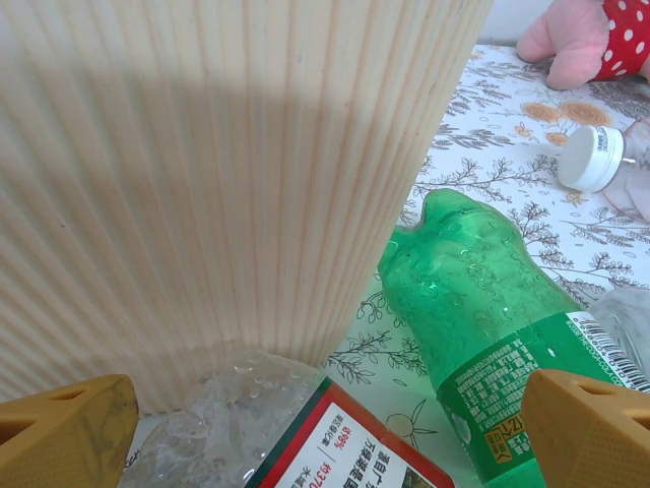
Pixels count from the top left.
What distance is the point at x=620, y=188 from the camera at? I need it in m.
Roughly 0.244 meters.
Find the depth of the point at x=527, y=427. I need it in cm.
It's about 9.3 centimeters away.
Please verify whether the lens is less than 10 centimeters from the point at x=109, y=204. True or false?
true
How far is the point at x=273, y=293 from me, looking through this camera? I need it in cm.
About 11.0 centimeters.
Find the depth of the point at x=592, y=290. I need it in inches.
I'd say 8.4 inches.
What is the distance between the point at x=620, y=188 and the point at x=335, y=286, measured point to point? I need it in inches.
It's about 8.9 inches.
